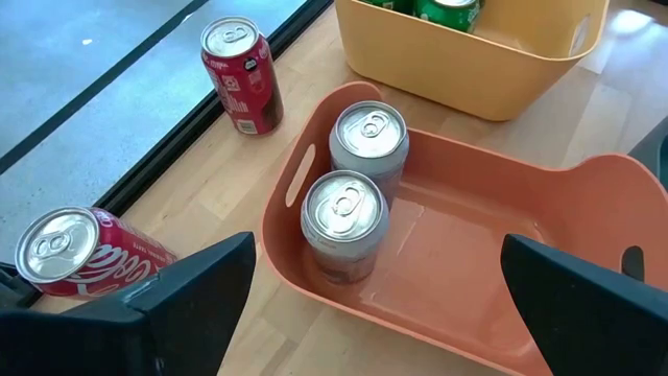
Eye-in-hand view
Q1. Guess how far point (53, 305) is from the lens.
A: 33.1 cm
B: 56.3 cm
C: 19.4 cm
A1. A: 33.1 cm

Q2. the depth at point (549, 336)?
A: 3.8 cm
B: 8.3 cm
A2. B: 8.3 cm

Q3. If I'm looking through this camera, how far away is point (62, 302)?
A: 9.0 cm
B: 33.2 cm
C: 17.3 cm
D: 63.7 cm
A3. B: 33.2 cm

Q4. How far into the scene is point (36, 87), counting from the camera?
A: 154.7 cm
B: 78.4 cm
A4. A: 154.7 cm

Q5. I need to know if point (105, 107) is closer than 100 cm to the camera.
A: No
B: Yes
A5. A: No

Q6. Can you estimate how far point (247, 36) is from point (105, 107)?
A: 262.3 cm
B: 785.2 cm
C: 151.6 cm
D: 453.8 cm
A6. C: 151.6 cm

